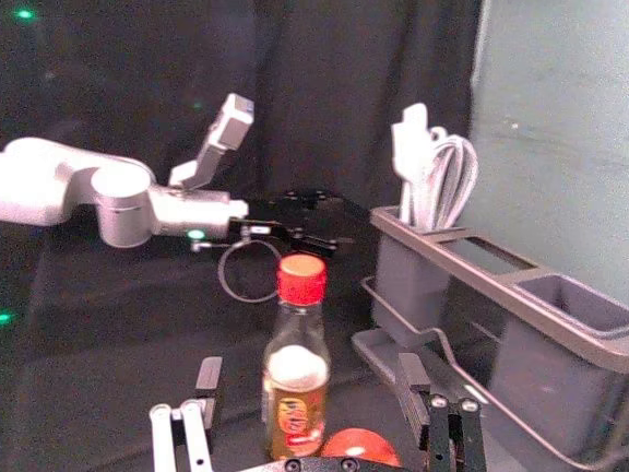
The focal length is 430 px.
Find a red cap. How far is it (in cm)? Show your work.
Position in the image: (301, 272)
Opposite edges: (301, 254), (301, 305)
Apparent span = 305 - 254 = 51 px
True span ≈ 3.5 cm
Depth = focal length · true span / apparent span = 430 · 3.5 / 51 = 29.5 cm
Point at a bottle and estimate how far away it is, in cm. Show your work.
Position in the image: (297, 360)
Opposite edges: (264, 356), (329, 358)
Apparent span = √((329 - 264)² + (358 - 356)²) = 65 px
True span ≈ 4.4 cm
Depth = focal length · true span / apparent span = 430 · 4.4 / 65 = 29.1 cm
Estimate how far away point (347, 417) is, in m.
0.383
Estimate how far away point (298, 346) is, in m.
0.284
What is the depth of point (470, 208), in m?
1.038
